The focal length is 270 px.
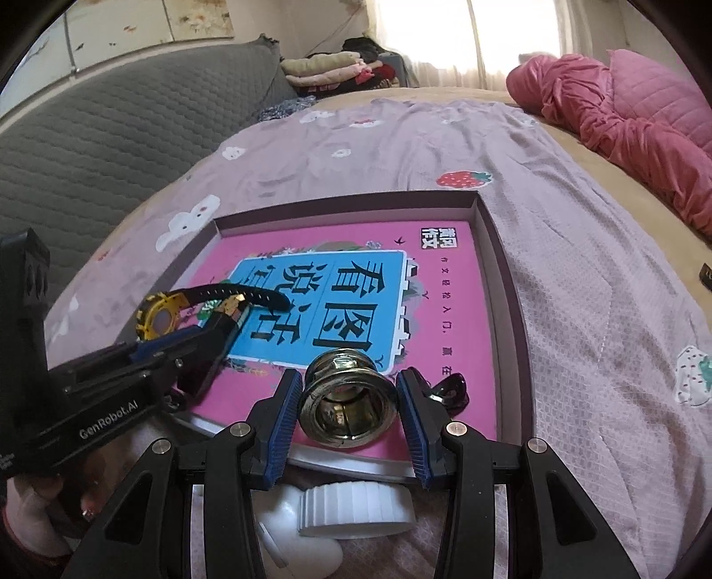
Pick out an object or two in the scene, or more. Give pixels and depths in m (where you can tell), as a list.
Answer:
- small black clip [454,390]: 0.117 m
- shallow dark-rimmed tray [498,285]: 0.158 m
- ribbed cap [351,507]: 0.079 m
- grey padded headboard [111,133]

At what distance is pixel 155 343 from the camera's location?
0.151 m

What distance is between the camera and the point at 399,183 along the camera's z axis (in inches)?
12.57

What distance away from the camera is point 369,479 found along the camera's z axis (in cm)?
8.9

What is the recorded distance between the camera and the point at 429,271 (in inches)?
7.85

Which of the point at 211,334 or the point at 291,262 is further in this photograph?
the point at 291,262

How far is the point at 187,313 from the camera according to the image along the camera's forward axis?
8.98 inches

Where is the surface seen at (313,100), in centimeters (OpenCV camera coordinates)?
(-21.1, -113.3, 120.4)

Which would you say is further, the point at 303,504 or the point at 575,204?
the point at 575,204

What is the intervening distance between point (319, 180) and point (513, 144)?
0.356 metres

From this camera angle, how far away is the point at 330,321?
185mm

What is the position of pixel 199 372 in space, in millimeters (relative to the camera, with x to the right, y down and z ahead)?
(-101, 44, 159)

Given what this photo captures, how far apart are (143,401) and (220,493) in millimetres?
69

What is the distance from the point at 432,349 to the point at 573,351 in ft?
0.324

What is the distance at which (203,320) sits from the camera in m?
0.217

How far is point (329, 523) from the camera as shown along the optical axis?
75 mm

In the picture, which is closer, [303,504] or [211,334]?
[303,504]

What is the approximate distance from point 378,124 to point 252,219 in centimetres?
43.2
